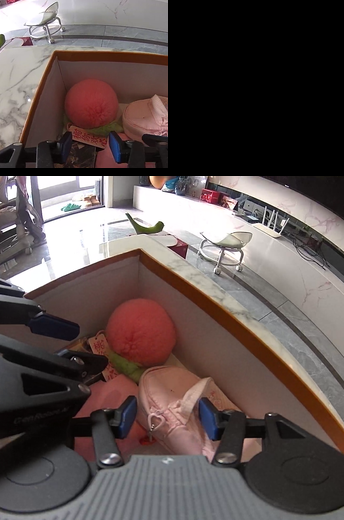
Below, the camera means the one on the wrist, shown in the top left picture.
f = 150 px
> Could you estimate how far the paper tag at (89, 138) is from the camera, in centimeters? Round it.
It's 20cm away.
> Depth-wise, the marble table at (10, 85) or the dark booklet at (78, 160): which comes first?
The dark booklet is the nearer one.
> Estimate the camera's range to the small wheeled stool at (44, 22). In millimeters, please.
Maybe 1011mm.
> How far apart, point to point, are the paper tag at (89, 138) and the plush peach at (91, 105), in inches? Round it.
Best guess: 2in.
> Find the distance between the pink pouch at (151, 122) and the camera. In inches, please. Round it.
The depth is 7in.
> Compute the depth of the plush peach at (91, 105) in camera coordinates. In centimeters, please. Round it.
That's 20cm.
